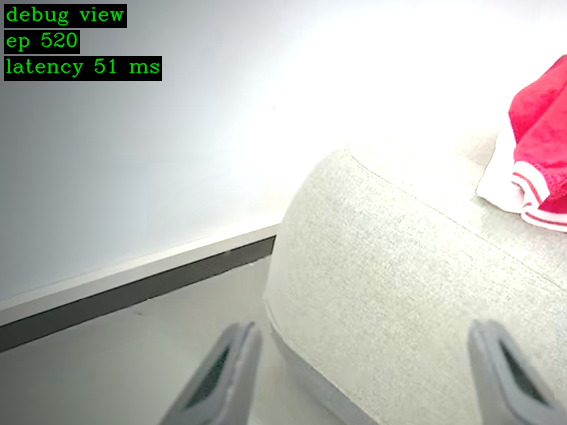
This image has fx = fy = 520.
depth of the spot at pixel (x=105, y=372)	24 in
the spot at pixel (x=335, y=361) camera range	20 in
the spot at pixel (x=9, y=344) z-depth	24 in
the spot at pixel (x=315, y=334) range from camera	21 in
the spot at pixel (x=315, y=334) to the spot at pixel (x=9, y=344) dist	14 in
